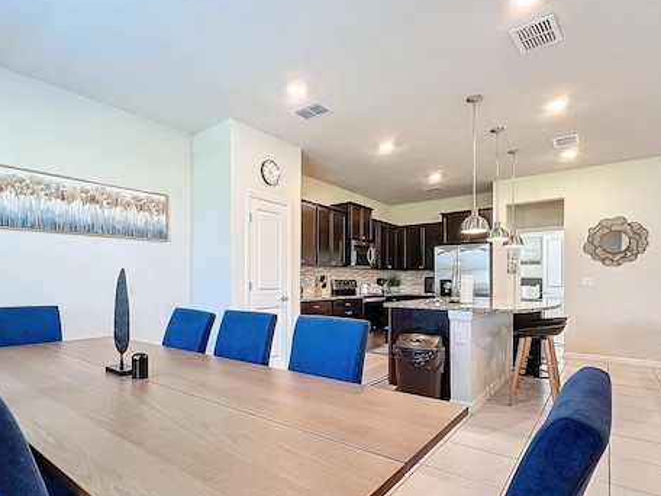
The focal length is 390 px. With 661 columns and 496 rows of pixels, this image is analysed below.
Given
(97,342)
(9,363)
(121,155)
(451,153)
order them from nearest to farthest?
(9,363)
(97,342)
(121,155)
(451,153)

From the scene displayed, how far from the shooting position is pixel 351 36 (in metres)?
2.79

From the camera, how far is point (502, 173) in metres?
6.18

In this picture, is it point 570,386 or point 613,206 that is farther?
point 613,206

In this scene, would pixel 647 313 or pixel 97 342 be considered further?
pixel 647 313

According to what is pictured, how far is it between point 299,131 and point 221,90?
1.13 m

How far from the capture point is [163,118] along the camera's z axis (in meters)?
3.97

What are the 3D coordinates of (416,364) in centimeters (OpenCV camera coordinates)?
(74, 103, 343)

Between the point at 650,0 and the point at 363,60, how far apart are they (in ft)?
5.52

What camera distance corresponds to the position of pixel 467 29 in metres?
2.76

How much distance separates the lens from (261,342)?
2.13 m

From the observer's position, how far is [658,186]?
18.1 feet

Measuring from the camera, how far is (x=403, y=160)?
5.50 meters

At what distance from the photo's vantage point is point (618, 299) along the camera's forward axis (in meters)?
5.63

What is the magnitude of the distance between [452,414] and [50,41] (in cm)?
339

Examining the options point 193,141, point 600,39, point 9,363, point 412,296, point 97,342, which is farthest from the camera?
point 412,296

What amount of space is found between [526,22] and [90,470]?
3222mm

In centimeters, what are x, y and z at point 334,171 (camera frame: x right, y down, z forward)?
(2, -112, 605)

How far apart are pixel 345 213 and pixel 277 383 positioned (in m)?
5.13

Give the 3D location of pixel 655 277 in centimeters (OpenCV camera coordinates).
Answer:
(418, 42, 546)

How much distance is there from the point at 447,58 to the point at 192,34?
1825 mm

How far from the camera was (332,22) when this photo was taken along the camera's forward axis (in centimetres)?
263
